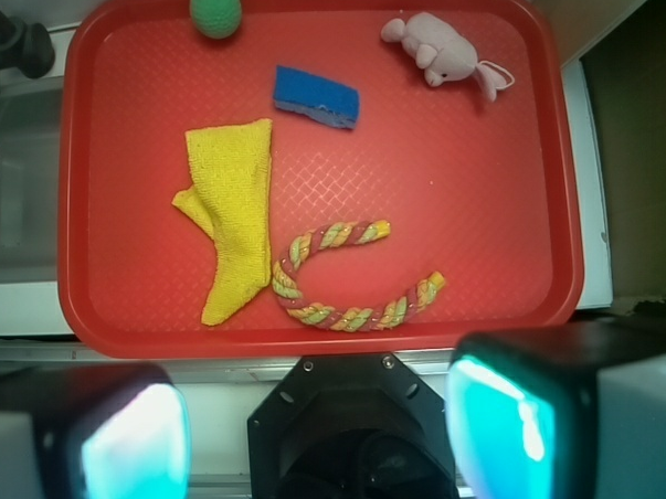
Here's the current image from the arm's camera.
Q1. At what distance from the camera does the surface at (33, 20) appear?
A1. Approximately 0.29 m

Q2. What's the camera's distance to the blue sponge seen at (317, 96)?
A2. Approximately 0.28 m

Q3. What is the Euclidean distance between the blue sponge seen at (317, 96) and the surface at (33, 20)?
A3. Approximately 0.28 m

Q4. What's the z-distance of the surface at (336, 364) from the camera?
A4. Approximately 0.28 m

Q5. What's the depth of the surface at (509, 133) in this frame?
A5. Approximately 0.31 m

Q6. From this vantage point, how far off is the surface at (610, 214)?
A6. Approximately 0.31 m

